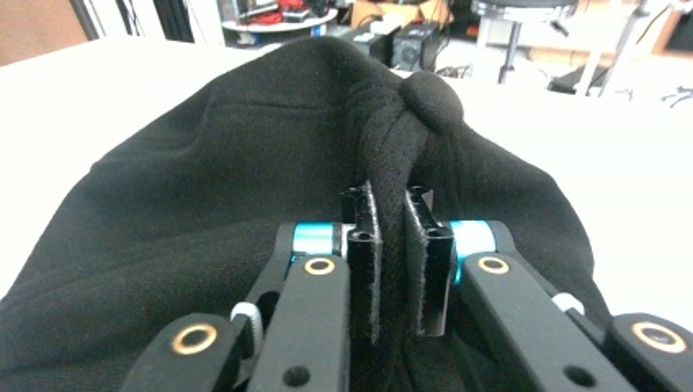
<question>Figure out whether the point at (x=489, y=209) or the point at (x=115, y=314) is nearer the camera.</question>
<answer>point at (x=115, y=314)</answer>
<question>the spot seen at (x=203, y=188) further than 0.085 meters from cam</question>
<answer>yes</answer>
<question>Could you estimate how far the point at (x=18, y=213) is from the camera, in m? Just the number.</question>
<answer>0.249</answer>
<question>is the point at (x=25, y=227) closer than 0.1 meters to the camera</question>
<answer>no</answer>
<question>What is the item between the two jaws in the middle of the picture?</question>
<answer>It is a fold of black fabric.</answer>
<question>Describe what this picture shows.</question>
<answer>A robot gripper is pinching a fold of black fabric that lies on a white table, with a cluttered room in the background.</answer>
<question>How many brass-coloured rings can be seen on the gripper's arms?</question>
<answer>There are four brass-coloured rings.</answer>
